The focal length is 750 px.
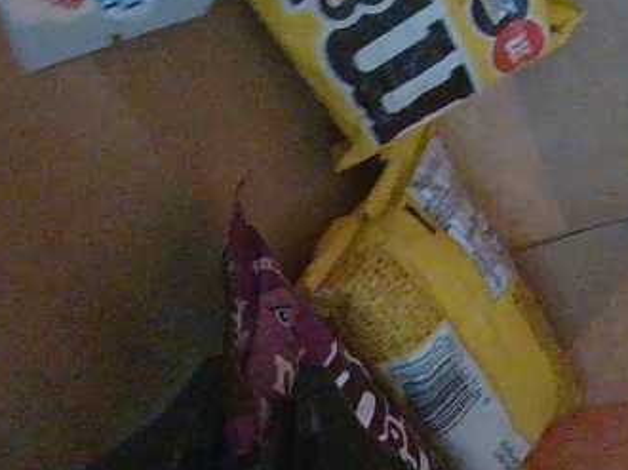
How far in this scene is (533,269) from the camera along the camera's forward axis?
0.213 meters

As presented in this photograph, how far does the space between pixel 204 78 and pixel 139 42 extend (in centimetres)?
1.7

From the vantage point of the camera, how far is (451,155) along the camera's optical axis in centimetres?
19.5

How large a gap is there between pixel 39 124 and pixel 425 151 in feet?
0.302

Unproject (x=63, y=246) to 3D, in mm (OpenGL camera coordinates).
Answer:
(-42, -2, -126)

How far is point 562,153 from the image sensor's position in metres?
0.190

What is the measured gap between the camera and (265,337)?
129 mm

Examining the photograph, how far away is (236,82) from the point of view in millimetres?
156

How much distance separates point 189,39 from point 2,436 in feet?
0.263

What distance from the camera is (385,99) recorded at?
16.4 cm

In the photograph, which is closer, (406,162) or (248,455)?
(248,455)

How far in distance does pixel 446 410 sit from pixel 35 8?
13.1 centimetres

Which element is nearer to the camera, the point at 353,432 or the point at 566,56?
the point at 353,432

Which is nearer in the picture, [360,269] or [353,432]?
[353,432]

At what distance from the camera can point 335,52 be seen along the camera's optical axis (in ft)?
0.518

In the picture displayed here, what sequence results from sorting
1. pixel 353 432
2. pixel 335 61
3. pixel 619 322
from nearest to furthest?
pixel 353 432, pixel 335 61, pixel 619 322

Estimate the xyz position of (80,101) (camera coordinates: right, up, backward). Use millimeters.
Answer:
(-39, 22, -127)

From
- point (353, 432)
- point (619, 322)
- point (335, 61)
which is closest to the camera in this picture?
point (353, 432)

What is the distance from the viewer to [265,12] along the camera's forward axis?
0.155 m

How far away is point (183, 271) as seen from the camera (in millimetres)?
147

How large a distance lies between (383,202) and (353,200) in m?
0.016

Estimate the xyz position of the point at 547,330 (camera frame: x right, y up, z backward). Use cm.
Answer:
(6.8, -2.8, -21.7)
